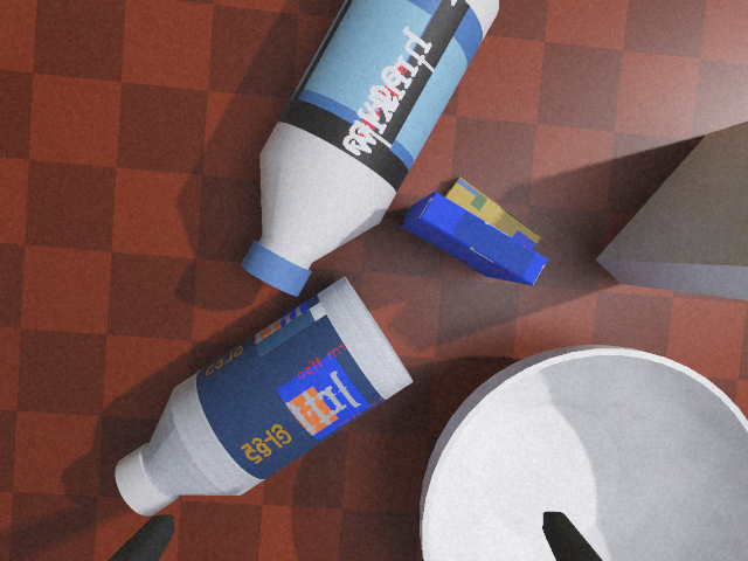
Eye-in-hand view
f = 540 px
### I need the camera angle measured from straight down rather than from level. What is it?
5°

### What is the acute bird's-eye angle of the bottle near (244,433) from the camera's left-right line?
33°

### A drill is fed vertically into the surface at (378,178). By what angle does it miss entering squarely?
42°

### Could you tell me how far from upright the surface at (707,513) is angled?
29°

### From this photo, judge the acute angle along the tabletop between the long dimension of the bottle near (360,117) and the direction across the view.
61°

